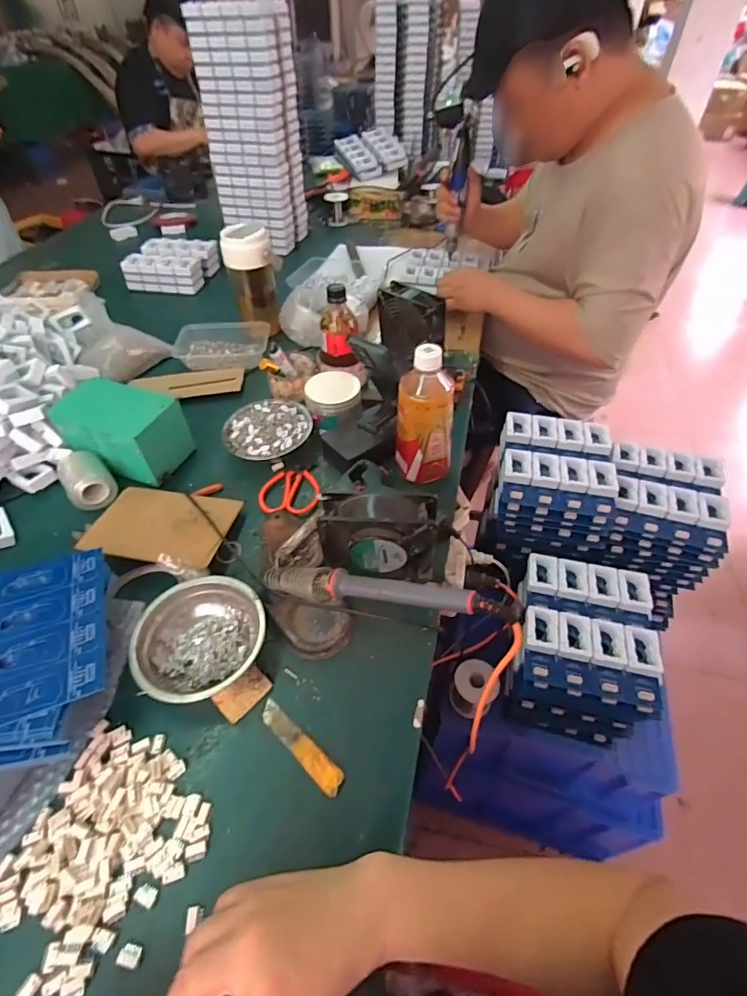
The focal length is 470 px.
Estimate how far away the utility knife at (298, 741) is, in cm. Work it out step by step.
Edges: (263, 710), (340, 789)
Physical size parallel to the image plane ≈ 10.1 cm
Size in pixels = √((340 − 263)² + (789 − 710)²) = 110 px
Depth = focal length × physical size / size in pixels = 470 × 10.1 / 110 = 43.2 cm
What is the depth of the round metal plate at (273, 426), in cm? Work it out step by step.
Edges: (222, 430), (312, 430)
Physical size parallel to the image plane ≈ 13.2 cm
Size in pixels = 312 − 222 = 90 px
Depth = focal length × physical size / size in pixels = 470 × 13.2 / 90 = 68.9 cm
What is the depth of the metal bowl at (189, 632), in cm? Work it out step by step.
Edges: (130, 638), (265, 638)
Physical size parallel to the image plane ≈ 13.7 cm
Size in pixels = 265 − 130 = 135 px
Depth = focal length × physical size / size in pixels = 470 × 13.7 / 135 = 47.7 cm
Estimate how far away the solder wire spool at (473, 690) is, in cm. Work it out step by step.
Edges: (471, 658), (471, 719)
Physical size parallel to the image plane ≈ 9.4 cm
Size in pixels = 719 − 658 = 61 px
Depth = focal length × physical size / size in pixels = 470 × 9.4 / 61 = 72.4 cm
